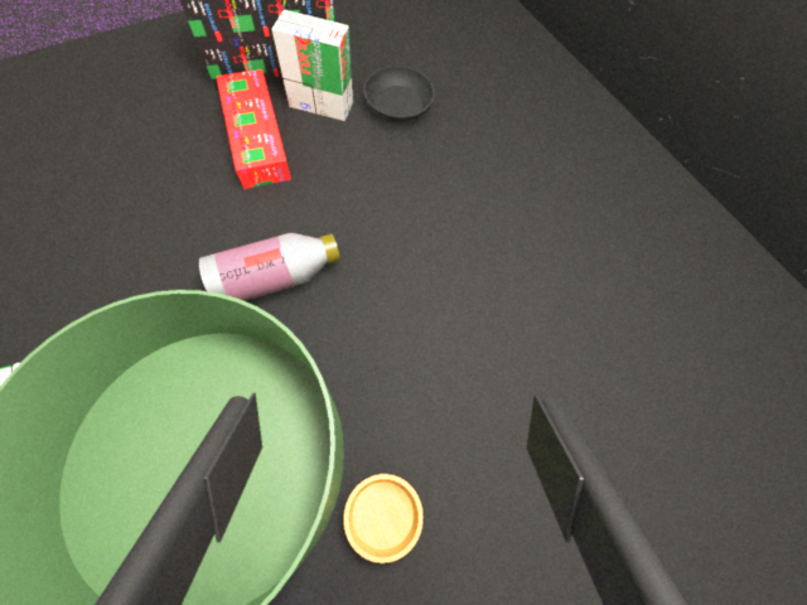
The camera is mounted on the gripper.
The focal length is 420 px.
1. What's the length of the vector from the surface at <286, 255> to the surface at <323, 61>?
24.2 cm
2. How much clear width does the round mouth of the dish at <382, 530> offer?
5.9 cm
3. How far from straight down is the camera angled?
23 degrees
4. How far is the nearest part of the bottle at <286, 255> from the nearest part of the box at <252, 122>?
9.8 cm
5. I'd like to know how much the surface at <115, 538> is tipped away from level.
0 degrees
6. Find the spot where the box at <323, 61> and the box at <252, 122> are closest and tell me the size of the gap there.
2.3 cm
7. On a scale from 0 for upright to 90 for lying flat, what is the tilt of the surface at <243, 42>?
0 degrees
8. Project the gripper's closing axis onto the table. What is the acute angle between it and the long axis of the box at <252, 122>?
72 degrees
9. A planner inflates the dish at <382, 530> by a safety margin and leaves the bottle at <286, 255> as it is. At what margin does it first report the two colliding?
20.2 cm
